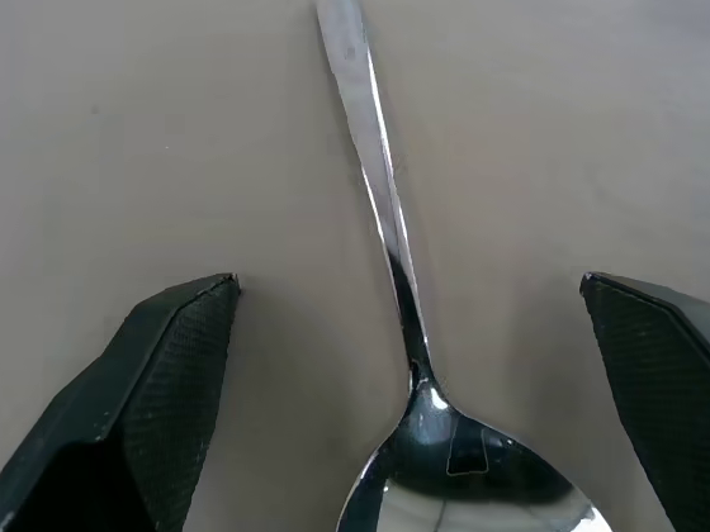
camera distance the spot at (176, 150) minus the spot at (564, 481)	2.5 centimetres
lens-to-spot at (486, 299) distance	10.4 centimetres
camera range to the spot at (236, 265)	10.5 centimetres
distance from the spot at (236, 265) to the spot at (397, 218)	3.5 centimetres
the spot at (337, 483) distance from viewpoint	9.2 centimetres
